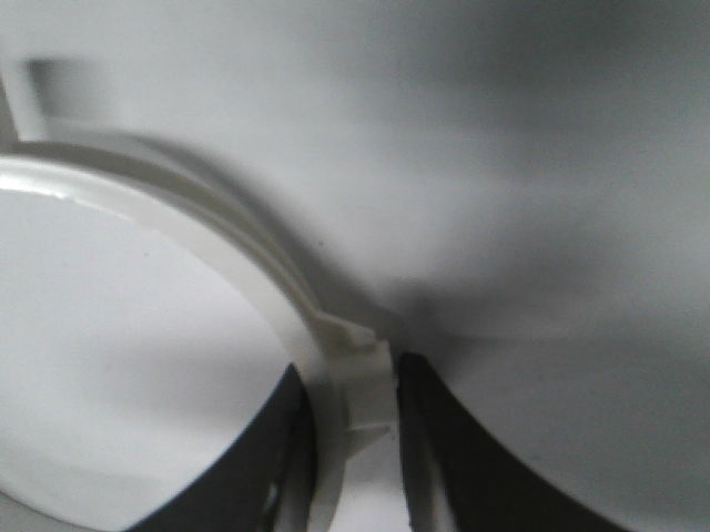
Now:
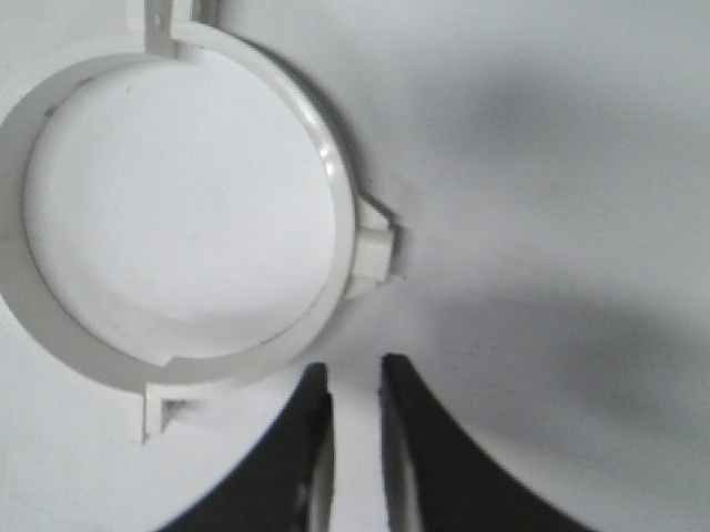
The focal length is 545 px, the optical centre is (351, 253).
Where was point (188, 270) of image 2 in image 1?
[117, 411]
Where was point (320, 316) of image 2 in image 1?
hidden
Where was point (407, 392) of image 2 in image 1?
on the gripper
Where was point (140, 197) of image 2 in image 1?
[25, 332]
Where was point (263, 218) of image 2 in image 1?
[194, 325]
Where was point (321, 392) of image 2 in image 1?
on the gripper
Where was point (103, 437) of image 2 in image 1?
out of view
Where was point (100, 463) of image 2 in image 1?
out of view
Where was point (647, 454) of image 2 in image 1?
out of view
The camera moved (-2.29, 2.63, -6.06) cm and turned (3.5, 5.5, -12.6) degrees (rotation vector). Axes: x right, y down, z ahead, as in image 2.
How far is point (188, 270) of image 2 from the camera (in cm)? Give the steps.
In image 1: (117, 411)
Lens distortion: small
Without the rotation = (117, 411) rotated by (-3.5, -5.5, 12.6) degrees = (12, 392)
Shift in x = 12 - 188 = -176 px
Pixels from centre = 12 - 351 = -339 px
Depth = (focal length * move right - pixels from centre * move ahead) / shift = (545 * (-2.29) - (-339) * (-6.06)) / (-176) = (-1248.05 - 2054.34) / (-176) = -3302.39 / (-176) = 18.8 cm
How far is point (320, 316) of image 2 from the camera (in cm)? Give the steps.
In image 1: hidden, so can't triangulate
Estimated depth ≈ 17.7 cm
